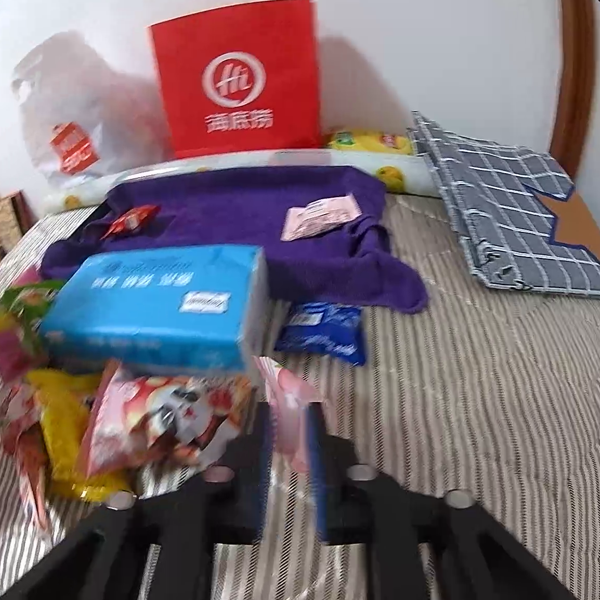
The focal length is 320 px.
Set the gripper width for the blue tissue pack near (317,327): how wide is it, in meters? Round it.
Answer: 0.06 m
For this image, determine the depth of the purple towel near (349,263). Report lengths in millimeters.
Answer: 229 mm
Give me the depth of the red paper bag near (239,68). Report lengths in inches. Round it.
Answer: 12 in
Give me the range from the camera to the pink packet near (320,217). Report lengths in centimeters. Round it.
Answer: 30 cm
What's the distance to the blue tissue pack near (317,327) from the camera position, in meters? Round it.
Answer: 0.22 m
